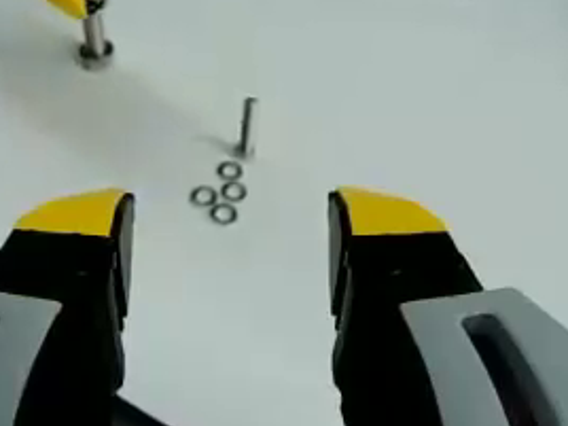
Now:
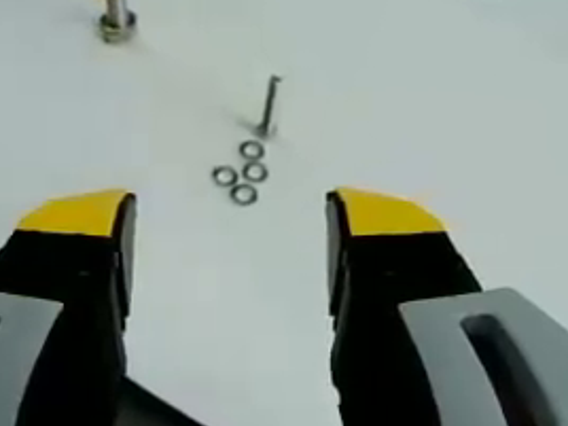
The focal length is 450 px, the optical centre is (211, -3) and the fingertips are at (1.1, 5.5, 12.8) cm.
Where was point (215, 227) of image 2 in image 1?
[196, 246]
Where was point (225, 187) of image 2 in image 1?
[204, 206]
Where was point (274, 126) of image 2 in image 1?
[251, 146]
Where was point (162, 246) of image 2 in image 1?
[146, 263]
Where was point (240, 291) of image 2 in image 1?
[225, 306]
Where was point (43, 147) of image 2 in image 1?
[25, 171]
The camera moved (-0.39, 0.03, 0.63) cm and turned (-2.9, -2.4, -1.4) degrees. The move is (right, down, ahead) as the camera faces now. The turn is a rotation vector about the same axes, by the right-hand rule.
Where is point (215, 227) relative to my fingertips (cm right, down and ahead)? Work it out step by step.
Match in image 1: (196, 246)
Lens distortion: too large to triangulate
Depth by eye: about 26.6 cm
Right of the camera: about 0.2 cm
Down from the camera: about 15.0 cm
From the fingertips = (right, down, depth) - fingertips = (0.2, 15.0, 26.6) - (1.1, 5.5, 12.8) = (-0.9, 9.5, 13.8) cm
Between the fingers? no
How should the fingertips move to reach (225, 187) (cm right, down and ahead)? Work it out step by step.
Match in image 1: (204, 206)
Lens distortion: too large to triangulate
Depth by eye: about 29.4 cm
Right of the camera: about 0.9 cm
Down from the camera: about 13.3 cm
From the fingertips = (right, down, depth) - fingertips = (0.9, 13.3, 29.4) - (1.1, 5.5, 12.8) = (-0.2, 7.8, 16.6) cm
Between the fingers? no
